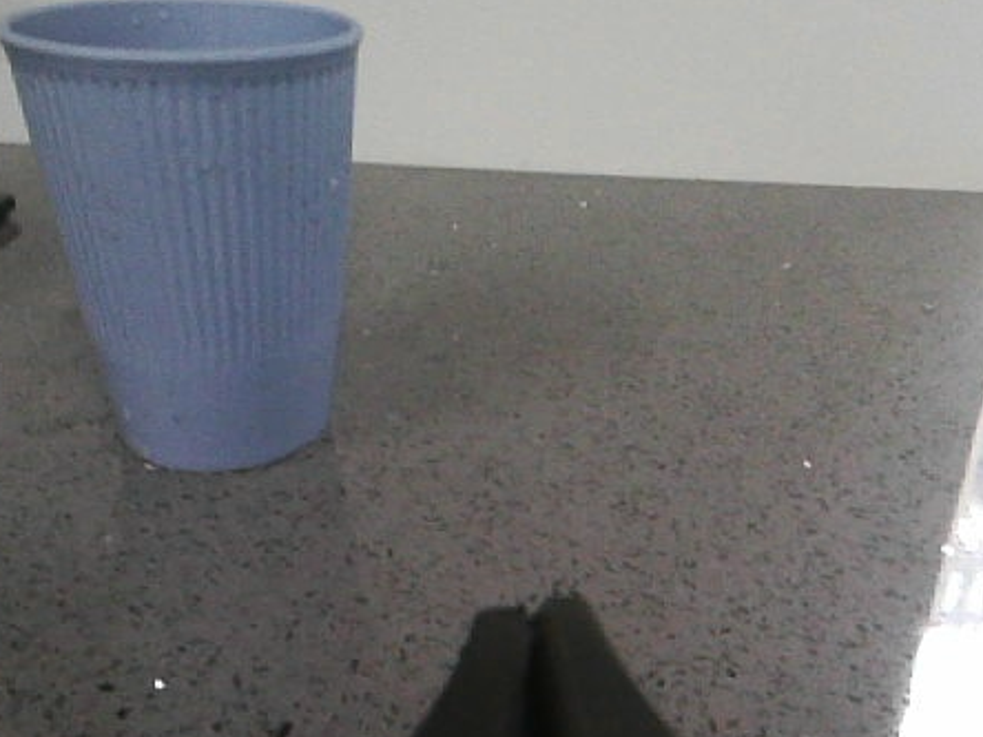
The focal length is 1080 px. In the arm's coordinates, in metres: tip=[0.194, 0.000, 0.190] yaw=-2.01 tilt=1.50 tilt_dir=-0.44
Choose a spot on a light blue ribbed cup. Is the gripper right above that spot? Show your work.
Light blue ribbed cup: pixel (198, 226)
Where the gripper would land: below the picture
Offset right in the picture ≈ -0.075 m
Offset up in the picture ≈ 0.144 m
Picture right, in the arm's axes = (cos(yaw), sin(yaw)) = (cos(-2.01), sin(-2.01)) = (-0.425, -0.905)
Picture up, in the arm's axes = (-sin(yaw), cos(yaw)) = (0.905, -0.425)
Move = offset right × picture right + offset up × picture up = -0.075 × (-0.425, -0.905) + 0.144 × (0.905, -0.425) = (0.162, 0.007) m
New position = tip + move = (0.194, 0.000) + (0.162, 0.007) = (0.356, 0.007) m
Length of the move = √(0.162² + 0.007²) = 0.162 m
Lined up (within 0.02 m)? 0.162 ≥ 0.02, so no
